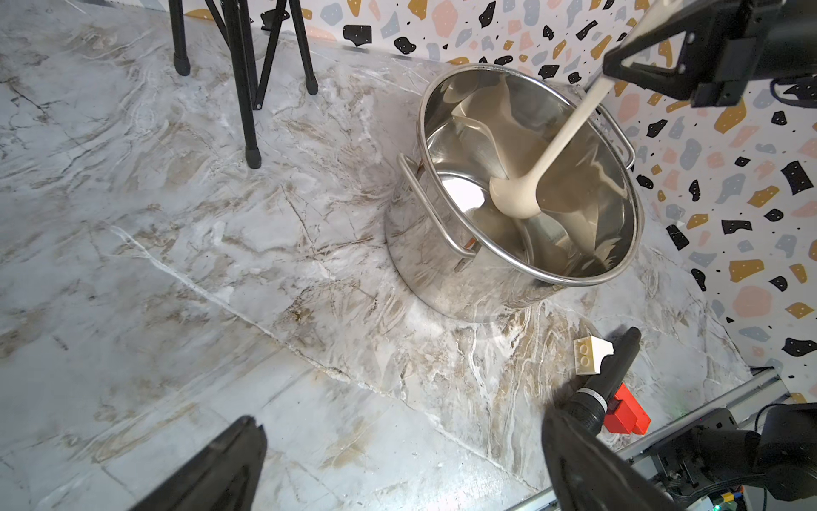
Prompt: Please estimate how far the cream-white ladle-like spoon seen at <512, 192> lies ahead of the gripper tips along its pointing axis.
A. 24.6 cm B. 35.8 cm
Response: B.

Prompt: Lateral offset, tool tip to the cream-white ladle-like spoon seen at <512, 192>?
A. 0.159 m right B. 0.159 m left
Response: A.

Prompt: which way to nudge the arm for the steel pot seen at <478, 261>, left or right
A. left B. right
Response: B.

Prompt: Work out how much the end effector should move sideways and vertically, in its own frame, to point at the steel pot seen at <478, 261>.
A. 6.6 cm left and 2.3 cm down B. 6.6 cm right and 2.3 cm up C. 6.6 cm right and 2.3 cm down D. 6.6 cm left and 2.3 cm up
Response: C.

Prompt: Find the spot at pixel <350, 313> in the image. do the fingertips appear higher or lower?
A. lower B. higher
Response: A.

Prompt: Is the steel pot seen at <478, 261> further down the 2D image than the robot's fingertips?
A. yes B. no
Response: B.

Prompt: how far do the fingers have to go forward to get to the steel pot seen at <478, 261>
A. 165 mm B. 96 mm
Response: A.

